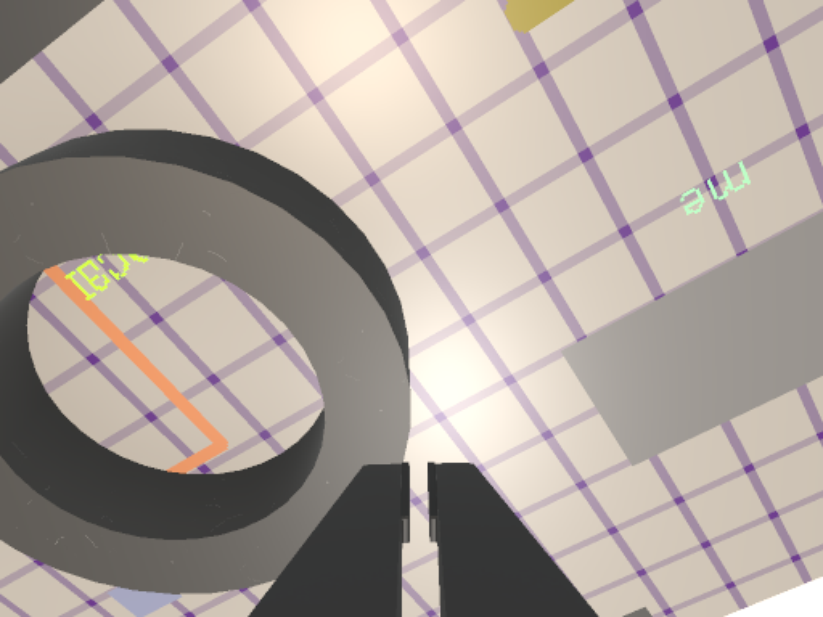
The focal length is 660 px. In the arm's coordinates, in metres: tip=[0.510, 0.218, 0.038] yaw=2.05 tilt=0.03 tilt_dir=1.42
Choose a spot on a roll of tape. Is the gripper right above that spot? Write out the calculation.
Roll of tape: pixel (249, 246)
Where the gripper would land: (412, 344)
Error right in the image ≈ -0.032 m
Error up in the image ≈ 0.037 m
Image right, in the arm's axes = (cos(yaw), sin(yaw)) = (cos(2.05), sin(2.05)) = (-0.461, 0.887)
Image up, in the arm's axes = (-sin(yaw), cos(yaw)) = (-0.887, -0.461)
Move = error right · image right + error up · image up = -0.032 · (-0.461, 0.887) + 0.037 · (-0.887, -0.461) = (-0.018, -0.045) m
Target = tip + move = (0.510, 0.218) + (-0.018, -0.045) = (0.492, 0.173) m
Length of the move = √((-0.018)² + (-0.045)²) = 0.048 m
Lined up (within 0.02 m)? 0.048 ≥ 0.02, so no
